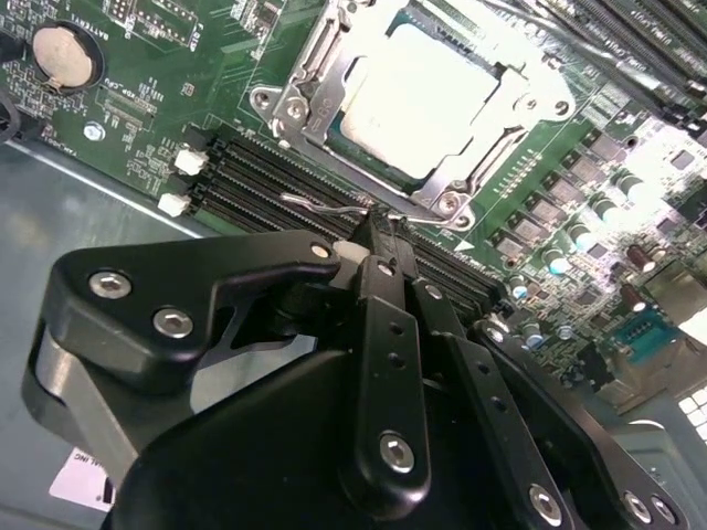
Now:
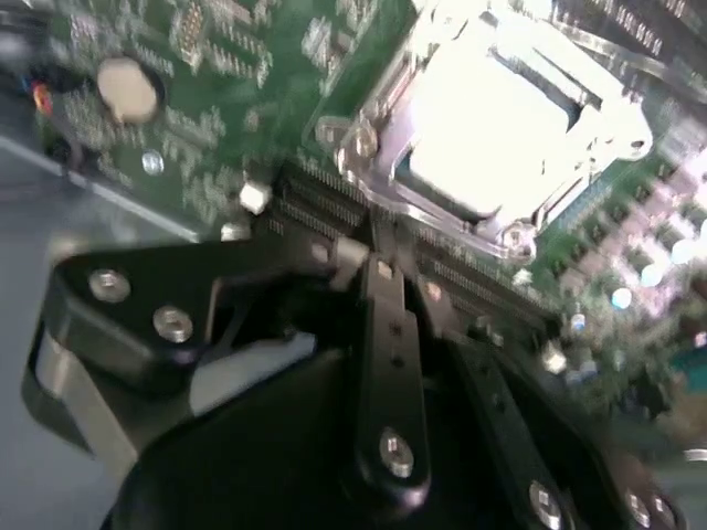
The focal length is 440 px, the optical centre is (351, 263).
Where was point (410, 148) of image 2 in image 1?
[341, 115]
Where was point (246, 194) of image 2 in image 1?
[182, 161]
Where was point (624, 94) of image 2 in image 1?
[544, 60]
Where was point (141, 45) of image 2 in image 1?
[77, 17]
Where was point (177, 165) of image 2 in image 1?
[119, 135]
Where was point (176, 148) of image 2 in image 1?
[117, 119]
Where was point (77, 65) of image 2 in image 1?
[15, 36]
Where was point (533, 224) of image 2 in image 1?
[467, 193]
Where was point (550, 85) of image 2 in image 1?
[470, 51]
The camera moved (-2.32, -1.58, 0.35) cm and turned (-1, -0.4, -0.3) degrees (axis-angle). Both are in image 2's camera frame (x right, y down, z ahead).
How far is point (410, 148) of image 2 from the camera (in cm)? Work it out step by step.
In image 1: (341, 115)
Lens distortion: small
Corrected for the turn = (341, 115) rotated by (1, 0.4, 0.3) degrees = (345, 106)
Shift in x = 345 − 410 = -65 px
Pixels from centre = 345 − 351 = -6 px
Depth = (focal length × move right − pixels from centre × move ahead) / shift = (440 × (-2.32) − (-6) × 0.35) / (-65) = (-1020.8 − (-2.1)) / (-65) = -1018.7 / (-65) = 15.7 cm
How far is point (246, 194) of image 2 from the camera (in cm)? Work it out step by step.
In image 1: (182, 161)
Lens distortion: small
Corrected for the turn = (182, 161) rotated by (1, 0.4, 0.3) degrees = (185, 152)
Shift in x = 185 − 246 = -61 px
Pixels from centre = 185 − 351 = -166 px
Depth = (focal length × move right − pixels from centre × move ahead) / shift = (440 × (-2.32) − (-166) × 0.35) / (-61) = (-1020.8 − (-58.1)) / (-61) = -962.7 / (-61) = 15.8 cm
